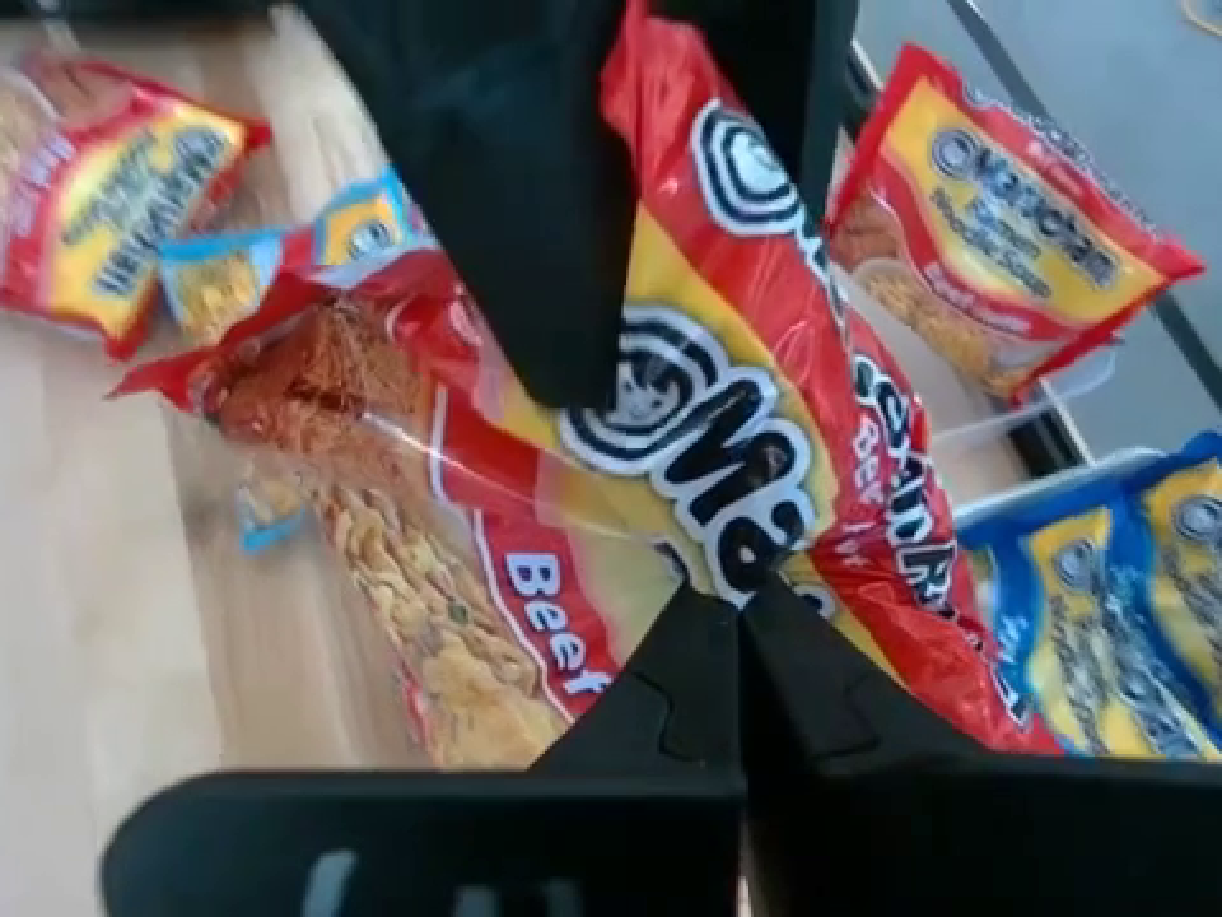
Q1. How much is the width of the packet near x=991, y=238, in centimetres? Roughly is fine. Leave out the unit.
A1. 14

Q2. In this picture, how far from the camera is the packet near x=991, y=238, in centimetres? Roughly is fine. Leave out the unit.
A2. 36

